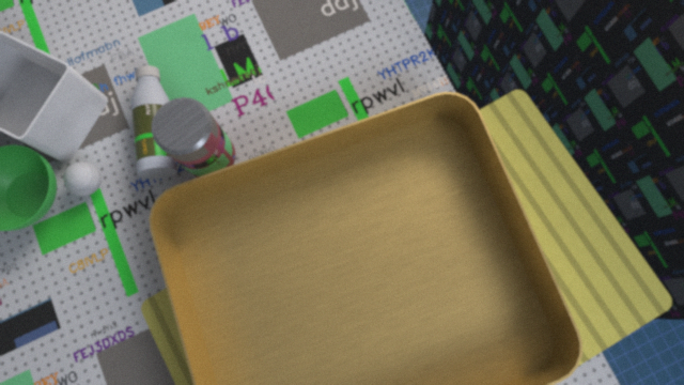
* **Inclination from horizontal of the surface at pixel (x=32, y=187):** 0°
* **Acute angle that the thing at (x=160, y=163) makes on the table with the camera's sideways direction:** 80°
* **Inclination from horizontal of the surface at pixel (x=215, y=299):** 0°
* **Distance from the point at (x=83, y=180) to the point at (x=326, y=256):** 0.312 meters
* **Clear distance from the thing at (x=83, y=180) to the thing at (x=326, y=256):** 0.103 meters
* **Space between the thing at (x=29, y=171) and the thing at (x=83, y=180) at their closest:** 0.008 meters
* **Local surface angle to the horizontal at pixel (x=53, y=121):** 90°
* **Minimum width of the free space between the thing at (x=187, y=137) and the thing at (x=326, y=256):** 0.015 meters
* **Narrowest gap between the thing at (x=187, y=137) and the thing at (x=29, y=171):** 0.151 meters
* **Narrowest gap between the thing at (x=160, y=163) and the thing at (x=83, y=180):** 0.050 meters
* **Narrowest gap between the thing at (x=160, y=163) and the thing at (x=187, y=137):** 0.007 meters
